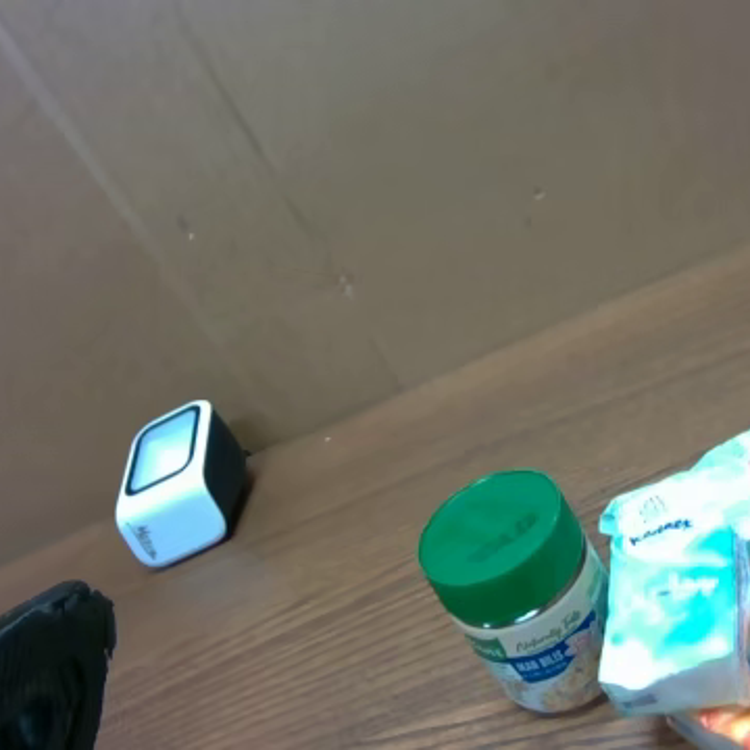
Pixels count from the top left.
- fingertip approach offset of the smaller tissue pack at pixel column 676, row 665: 0.093 m
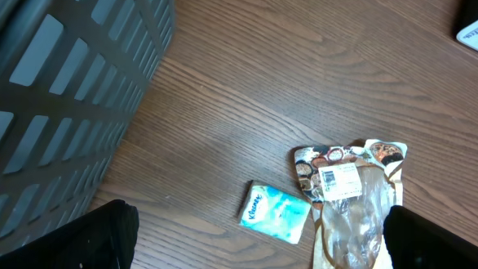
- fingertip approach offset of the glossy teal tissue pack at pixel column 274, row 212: 0.161 m
